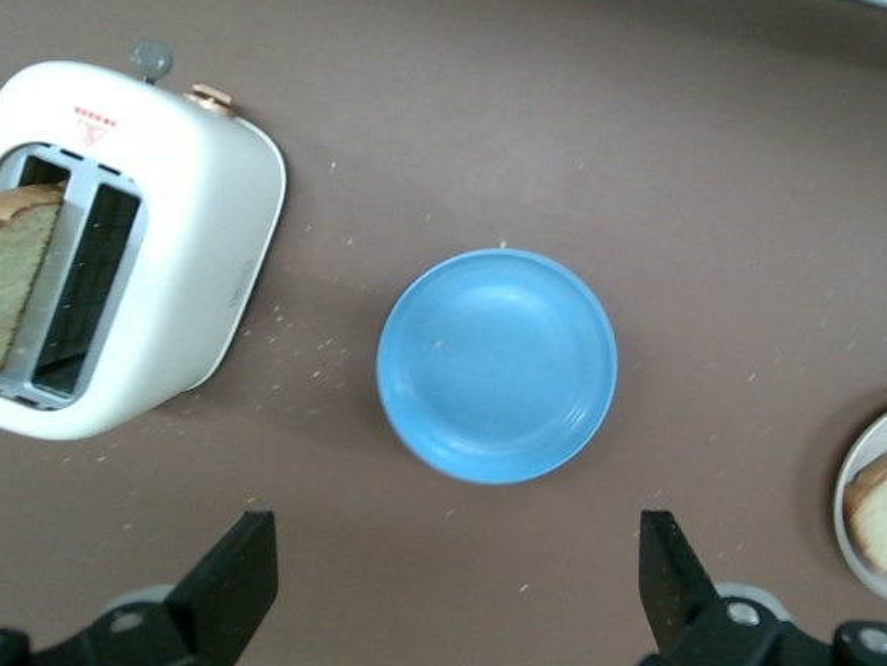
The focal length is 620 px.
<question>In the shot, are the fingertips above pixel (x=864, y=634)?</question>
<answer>Yes.</answer>
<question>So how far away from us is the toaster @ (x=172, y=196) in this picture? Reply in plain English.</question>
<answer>In camera coordinates, the toaster has a depth of 13.9 inches.</answer>
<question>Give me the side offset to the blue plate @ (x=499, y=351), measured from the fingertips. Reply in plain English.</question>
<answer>The left-right offset of the blue plate with respect to the end effector is 0.4 inches to the right.</answer>
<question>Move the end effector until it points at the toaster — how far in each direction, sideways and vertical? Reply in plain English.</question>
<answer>You point straight at the toaster after moving 7.0 inches to the left and 3.9 inches up.</answer>
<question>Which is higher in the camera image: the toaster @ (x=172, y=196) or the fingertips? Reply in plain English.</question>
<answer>The toaster @ (x=172, y=196) is higher in the camera image.</answer>
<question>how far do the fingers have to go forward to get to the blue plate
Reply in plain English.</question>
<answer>In the pointing direction, the distance still to close between the jaws and the blue plate is 14.3 inches.</answer>
